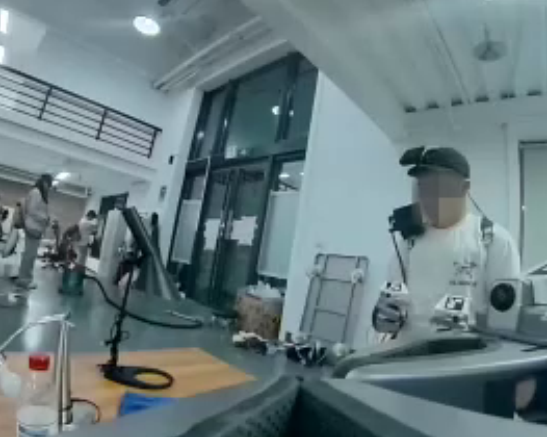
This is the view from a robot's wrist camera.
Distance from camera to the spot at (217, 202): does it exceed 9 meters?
No
